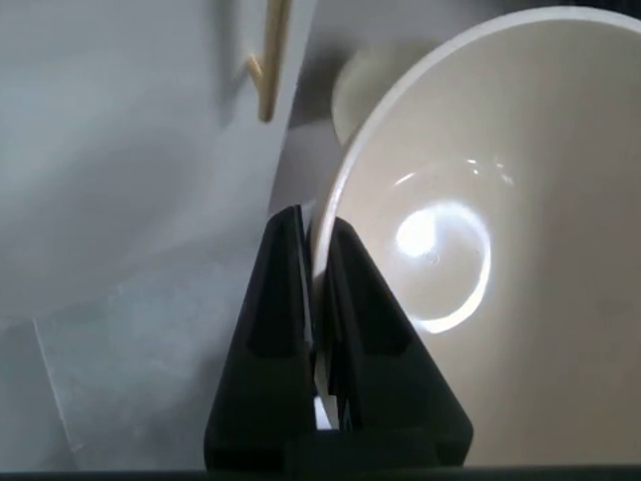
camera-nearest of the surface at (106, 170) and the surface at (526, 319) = the surface at (526, 319)
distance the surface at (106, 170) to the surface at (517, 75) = 29.0 centimetres
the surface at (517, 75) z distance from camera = 14.0 centimetres
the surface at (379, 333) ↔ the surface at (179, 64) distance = 22.1 centimetres
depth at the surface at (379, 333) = 8.5 centimetres
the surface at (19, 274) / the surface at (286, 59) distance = 37.7 centimetres
